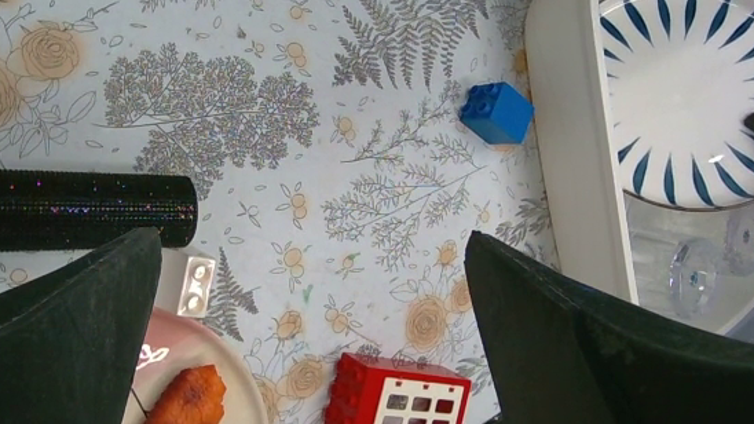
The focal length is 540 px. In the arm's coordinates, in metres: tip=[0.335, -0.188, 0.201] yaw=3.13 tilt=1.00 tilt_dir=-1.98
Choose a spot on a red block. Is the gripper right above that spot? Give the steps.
Red block: at (394, 413)
Going straight down, the gripper lands at: (168, 215)
Error right in the image ≈ 0.151 m
Error up in the image ≈ -0.134 m
Image right, in the arm's axes = (cos(yaw), sin(yaw)) = (cos(3.13), sin(3.13)) = (-1.000, 0.012)
Image up, in the arm's axes = (-sin(yaw), cos(yaw)) = (-0.012, -1.000)
Move = error right × image right + error up × image up = 0.151 × (-1.000, 0.012) + (-0.134) × (-0.012, -1.000) = (-0.149, 0.136) m
Target = tip + move = (0.335, -0.188) + (-0.149, 0.136) = (0.186, -0.052) m
Length of the move = √((-0.149)² + 0.136²) = 0.202 m
Lined up (within 0.02 m)? 0.202 ≥ 0.02, so no
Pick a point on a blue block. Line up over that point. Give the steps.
Blue block: at (496, 112)
Going straight down, the gripper lands at: (168, 215)
Error right in the image ≈ 0.234 m
Error up in the image ≈ 0.069 m
Image right, in the arm's axes = (cos(yaw), sin(yaw)) = (cos(3.13), sin(3.13)) = (-1.000, 0.012)
Image up, in the arm's axes = (-sin(yaw), cos(yaw)) = (-0.012, -1.000)
Move = error right × image right + error up × image up = 0.234 × (-1.000, 0.012) + 0.069 × (-0.012, -1.000) = (-0.235, -0.066) m
Target = tip + move = (0.335, -0.188) + (-0.235, -0.066) = (0.100, -0.254) m
Length of the move = √((-0.235)² + (-0.066)²) = 0.244 m
Lined up already (within 0.02 m)? 0.244 ≥ 0.02, so no
